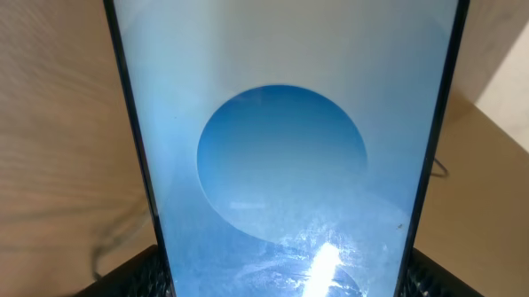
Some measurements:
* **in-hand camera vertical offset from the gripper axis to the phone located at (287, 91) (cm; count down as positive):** -5.7
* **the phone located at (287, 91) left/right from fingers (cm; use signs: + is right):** +0.1
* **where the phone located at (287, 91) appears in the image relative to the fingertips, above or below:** above
